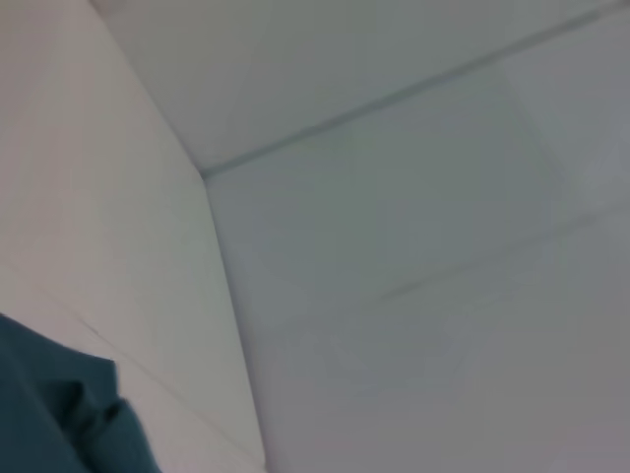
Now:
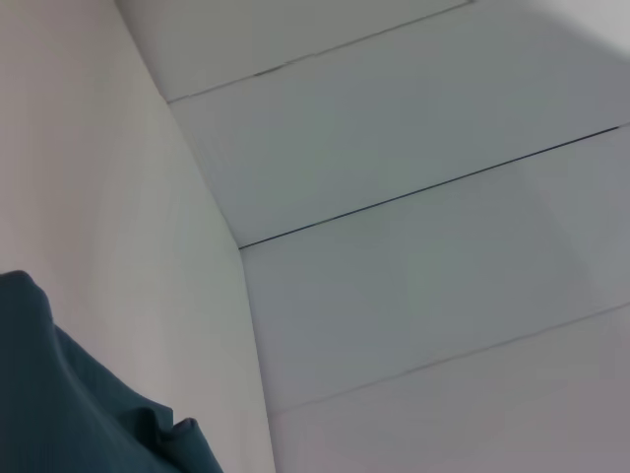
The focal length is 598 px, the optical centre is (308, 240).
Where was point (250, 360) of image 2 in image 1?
[220, 290]
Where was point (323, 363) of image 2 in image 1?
[297, 288]
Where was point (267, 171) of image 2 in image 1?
[223, 85]
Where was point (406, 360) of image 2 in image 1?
[383, 279]
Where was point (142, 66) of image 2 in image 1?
out of view
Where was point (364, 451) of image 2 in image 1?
[344, 375]
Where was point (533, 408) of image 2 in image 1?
[516, 320]
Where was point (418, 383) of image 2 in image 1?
[397, 302]
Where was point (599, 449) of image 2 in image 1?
[586, 358]
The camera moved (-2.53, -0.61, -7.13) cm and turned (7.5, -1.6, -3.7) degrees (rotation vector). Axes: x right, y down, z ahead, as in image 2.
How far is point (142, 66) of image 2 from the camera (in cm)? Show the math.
Match in image 1: out of view, so can't triangulate
Depth by eye ~ 87.3 cm
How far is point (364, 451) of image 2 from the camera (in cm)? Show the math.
Match in image 1: (344, 375)
Lens distortion: small
Without the rotation = (344, 375) rotated by (-7.5, 1.6, 3.7) degrees = (351, 463)
Parallax in x = 351 - 364 = -13 px
Pixels from centre = 351 - 308 = 43 px
Depth = (focal length * move right - pixels from centre * move ahead) / parallax = (598 * (-2.53) - 43 * (-7.13)) / (-13) = (-1512.94 - (-306.59)) / (-13) = -1206.35 / (-13) = 92.8 cm
